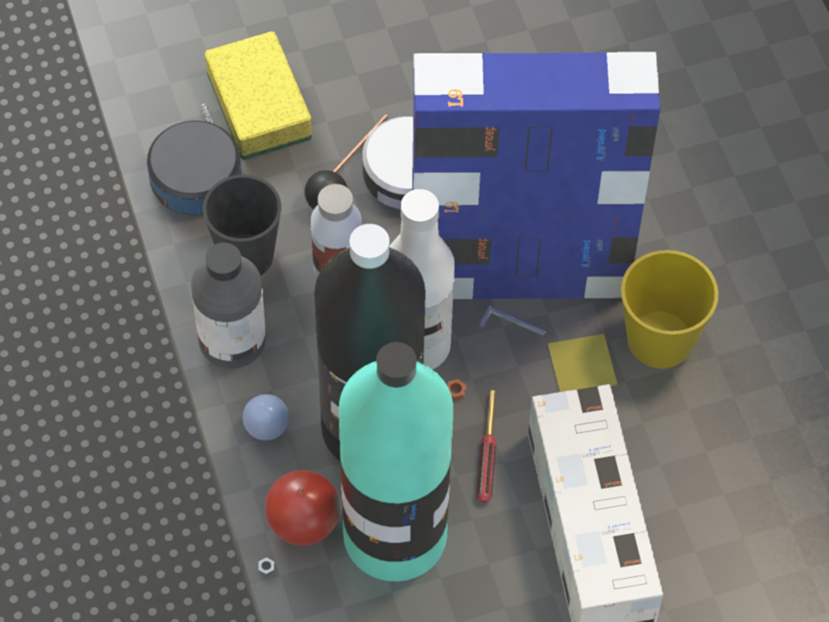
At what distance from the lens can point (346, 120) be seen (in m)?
2.316

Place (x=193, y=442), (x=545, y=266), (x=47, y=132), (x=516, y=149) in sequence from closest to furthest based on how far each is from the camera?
(x=516, y=149)
(x=545, y=266)
(x=193, y=442)
(x=47, y=132)

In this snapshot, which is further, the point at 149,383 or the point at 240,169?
the point at 149,383

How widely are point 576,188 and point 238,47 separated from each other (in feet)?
1.359

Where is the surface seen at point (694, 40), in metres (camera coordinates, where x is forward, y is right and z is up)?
(2.365, 0.267, 0.258)

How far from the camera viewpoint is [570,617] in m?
2.072

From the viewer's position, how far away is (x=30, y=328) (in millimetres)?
3032

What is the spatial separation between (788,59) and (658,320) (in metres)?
0.320

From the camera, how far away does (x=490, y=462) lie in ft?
6.983

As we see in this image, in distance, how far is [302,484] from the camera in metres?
2.068

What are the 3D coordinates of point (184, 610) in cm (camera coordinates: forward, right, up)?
(285.2, -26.5, -34.4)

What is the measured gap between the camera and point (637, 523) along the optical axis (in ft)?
6.678

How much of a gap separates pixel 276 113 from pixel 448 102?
34.8cm

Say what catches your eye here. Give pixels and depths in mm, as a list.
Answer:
- hex key [509,318]: 2208 mm
- sponge [258,95]: 2286 mm

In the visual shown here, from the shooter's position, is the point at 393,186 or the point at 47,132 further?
the point at 47,132

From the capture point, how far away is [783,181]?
2287 millimetres

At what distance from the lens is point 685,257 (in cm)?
214.9

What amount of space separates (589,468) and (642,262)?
0.660ft
